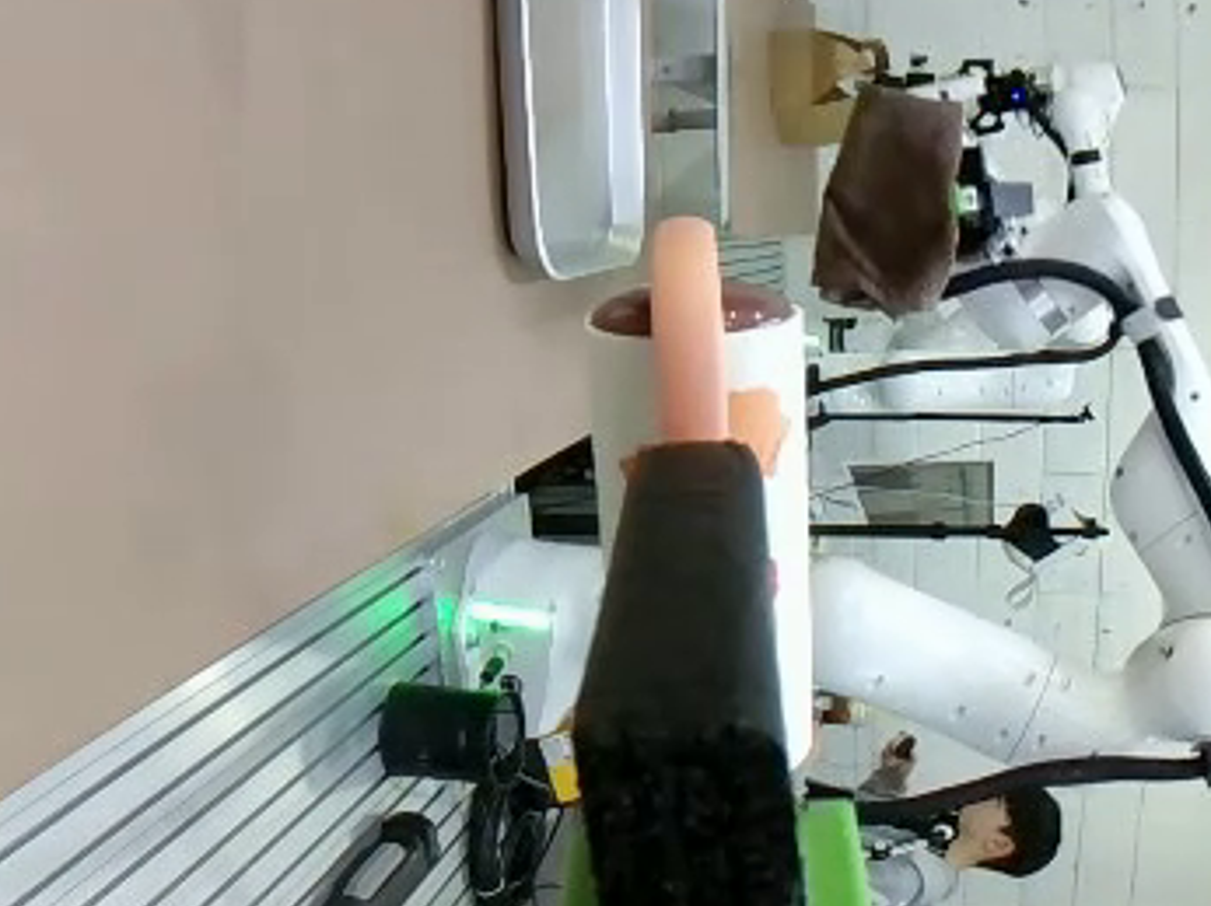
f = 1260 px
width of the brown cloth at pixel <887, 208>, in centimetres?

8.9 centimetres

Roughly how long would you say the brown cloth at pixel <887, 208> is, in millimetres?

152 millimetres

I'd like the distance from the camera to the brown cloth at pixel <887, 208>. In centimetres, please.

85.4 centimetres

